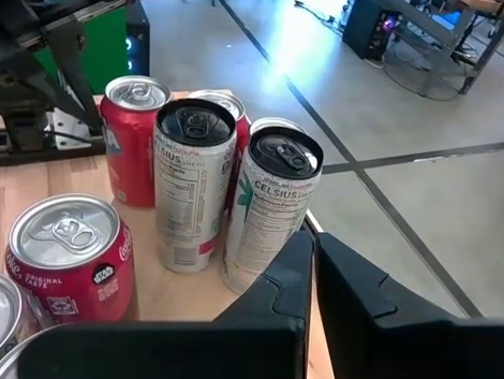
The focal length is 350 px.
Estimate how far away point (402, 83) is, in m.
3.135
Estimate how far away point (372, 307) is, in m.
0.062
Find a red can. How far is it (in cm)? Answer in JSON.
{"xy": [136, 95], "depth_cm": 30.2}
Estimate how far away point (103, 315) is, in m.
0.213
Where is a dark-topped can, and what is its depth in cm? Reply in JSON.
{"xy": [196, 124], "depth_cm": 24.1}
